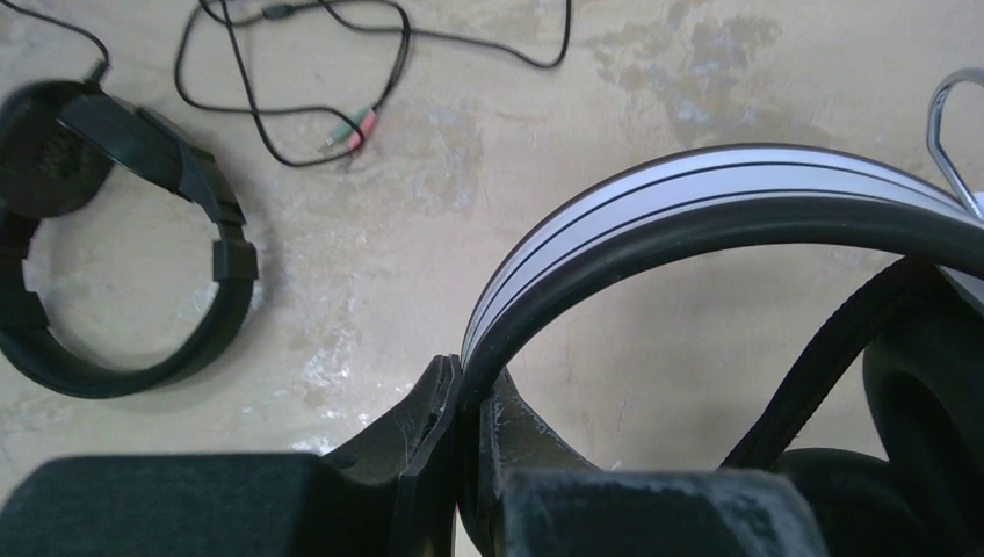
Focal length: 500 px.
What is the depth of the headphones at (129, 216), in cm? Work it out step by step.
Physical span ≈ 16.4 cm
Edges: (129, 110), (129, 393)
Span in pixels = 393 − 110 = 283 px
Depth = focal length × physical span / span in pixels = 500 × 16.4 / 283 = 29.0 cm
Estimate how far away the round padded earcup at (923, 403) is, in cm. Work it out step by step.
Physical span ≈ 5.3 cm
Edges: (923, 306), (923, 522)
Span in pixels = 522 − 306 = 216 px
Depth = focal length × physical span / span in pixels = 500 × 5.3 / 216 = 12.3 cm
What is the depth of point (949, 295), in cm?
11.7
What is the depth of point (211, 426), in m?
0.312
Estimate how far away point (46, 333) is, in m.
0.317
